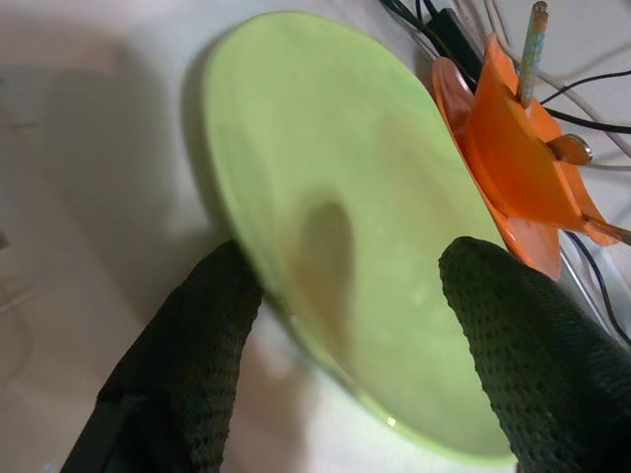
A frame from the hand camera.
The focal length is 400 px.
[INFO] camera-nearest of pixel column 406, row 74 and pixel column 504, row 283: Pixel column 504, row 283.
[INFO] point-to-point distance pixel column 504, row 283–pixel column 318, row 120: 12cm.
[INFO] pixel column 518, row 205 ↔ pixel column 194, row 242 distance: 29cm.
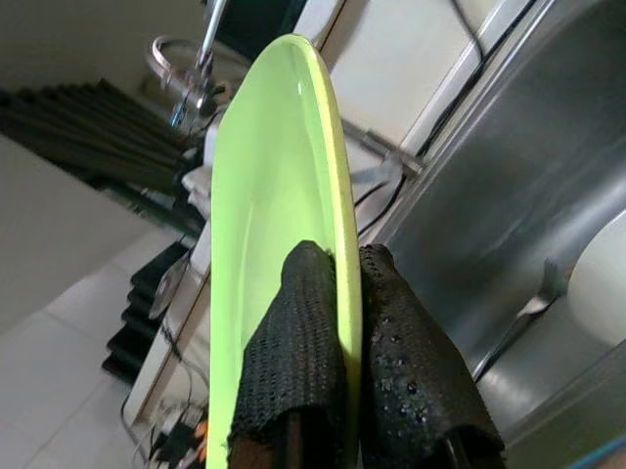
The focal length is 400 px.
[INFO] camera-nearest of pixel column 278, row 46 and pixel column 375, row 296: Pixel column 375, row 296.
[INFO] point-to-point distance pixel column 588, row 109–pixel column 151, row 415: 104cm.
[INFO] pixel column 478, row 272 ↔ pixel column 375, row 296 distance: 47cm.
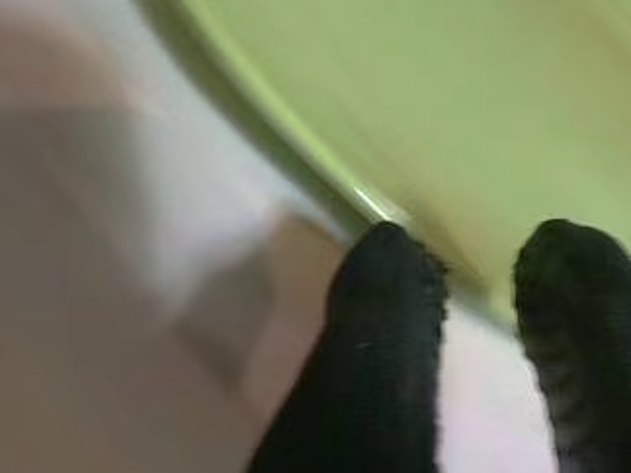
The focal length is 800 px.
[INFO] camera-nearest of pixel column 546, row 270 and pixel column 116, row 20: Pixel column 546, row 270.
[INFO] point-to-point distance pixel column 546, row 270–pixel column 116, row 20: 9cm.
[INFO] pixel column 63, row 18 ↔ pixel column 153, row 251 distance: 5cm.
